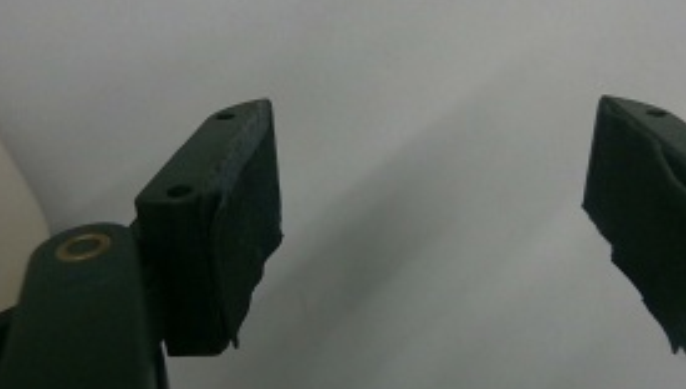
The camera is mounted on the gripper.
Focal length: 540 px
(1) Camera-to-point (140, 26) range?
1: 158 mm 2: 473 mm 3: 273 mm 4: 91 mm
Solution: 1
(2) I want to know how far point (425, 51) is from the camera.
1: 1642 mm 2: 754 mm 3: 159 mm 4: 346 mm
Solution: 3
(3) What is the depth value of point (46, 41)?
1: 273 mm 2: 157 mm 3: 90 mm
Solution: 2
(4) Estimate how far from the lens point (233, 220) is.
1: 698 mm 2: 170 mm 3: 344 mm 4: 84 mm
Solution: 4
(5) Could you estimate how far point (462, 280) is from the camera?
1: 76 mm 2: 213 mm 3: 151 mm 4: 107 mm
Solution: 3
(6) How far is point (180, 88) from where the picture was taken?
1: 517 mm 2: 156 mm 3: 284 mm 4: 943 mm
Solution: 2
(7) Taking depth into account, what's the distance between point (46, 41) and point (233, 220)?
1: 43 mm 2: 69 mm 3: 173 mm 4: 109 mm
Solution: 4
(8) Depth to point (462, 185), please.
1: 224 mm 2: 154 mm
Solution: 2
